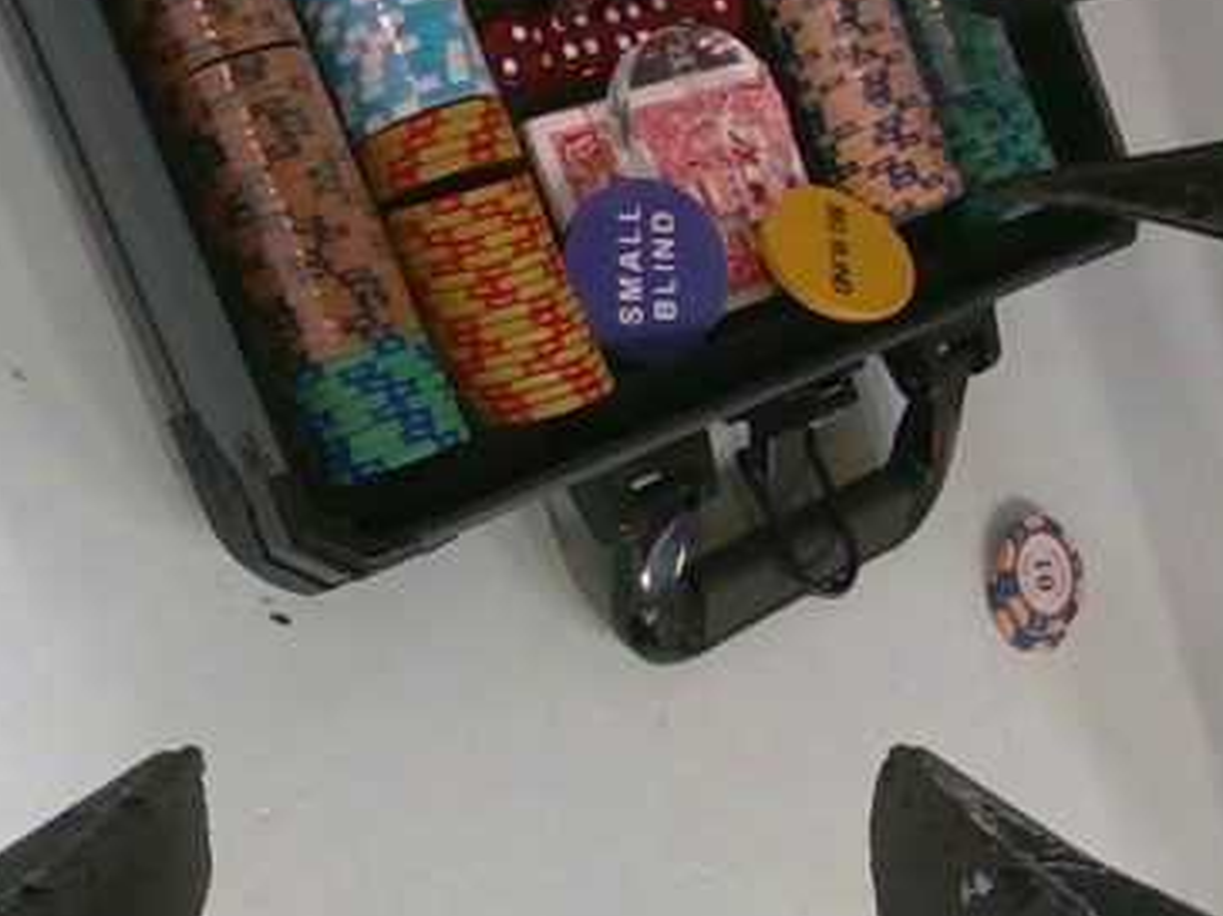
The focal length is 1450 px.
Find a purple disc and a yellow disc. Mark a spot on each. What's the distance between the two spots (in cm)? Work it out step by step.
Purple disc: pixel (641, 230), depth ≈ 37.6 cm
Yellow disc: pixel (840, 257), depth ≈ 40.8 cm
Offset across the image ≈ 5.8 cm
Depth offset = 40.8 - 37.6 = 3.2 cm
Distance = √(offset across the image² + depth offset²) = √(5.8² + 3.2²) = 6.6 cm
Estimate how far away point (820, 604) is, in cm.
44.2
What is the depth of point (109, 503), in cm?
33.1
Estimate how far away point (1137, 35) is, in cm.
56.1
